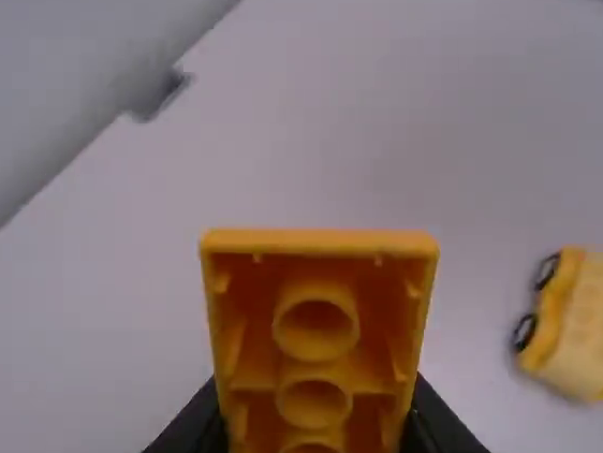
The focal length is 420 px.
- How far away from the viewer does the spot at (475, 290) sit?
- Roughly 299 mm.
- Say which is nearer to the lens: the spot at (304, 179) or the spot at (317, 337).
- The spot at (317, 337) sits closer.
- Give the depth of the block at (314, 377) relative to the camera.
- It's roughly 65 mm from the lens.
